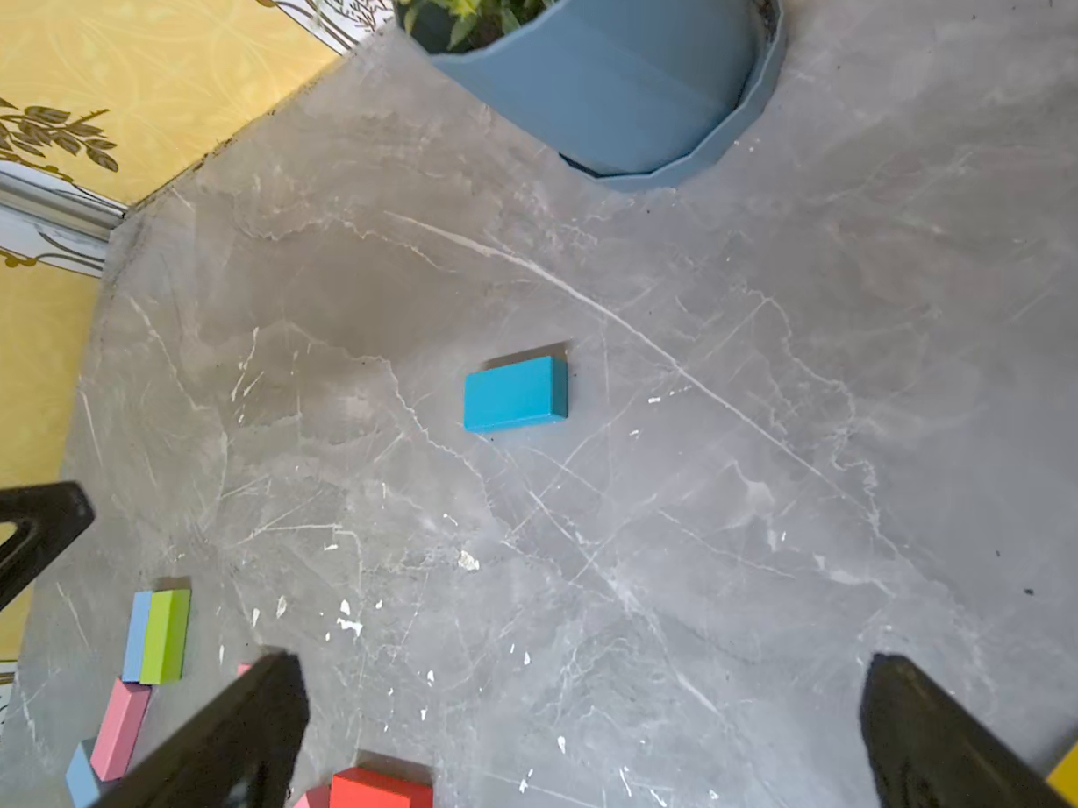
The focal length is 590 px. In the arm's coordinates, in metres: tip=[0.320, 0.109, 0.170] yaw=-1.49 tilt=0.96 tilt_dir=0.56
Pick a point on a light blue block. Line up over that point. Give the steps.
Light blue block: at (519, 396)
Where the gripper would land: (811, 629)
Offset right in the picture ≈ -0.129 m
Offset up in the picture ≈ 0.099 m
Picture right, in the arm's axes = (cos(yaw), sin(yaw)) = (cos(-1.49), sin(-1.49)) = (0.081, -0.997)
Picture up, in the arm's axes = (-sin(yaw), cos(yaw)) = (0.997, 0.081)
Move = offset right * picture right + offset up * picture up = -0.129 * (0.081, -0.997) + 0.099 * (0.997, 0.081) = (0.088, 0.137) m
Target = tip + move = (0.320, 0.109) + (0.088, 0.137) = (0.408, 0.246) m
Length of the move = sqrt(0.088^2 + 0.137^2) = 0.163 m
Lined up before moving (within 0.02 m)? 0.163 >= 0.02, so no
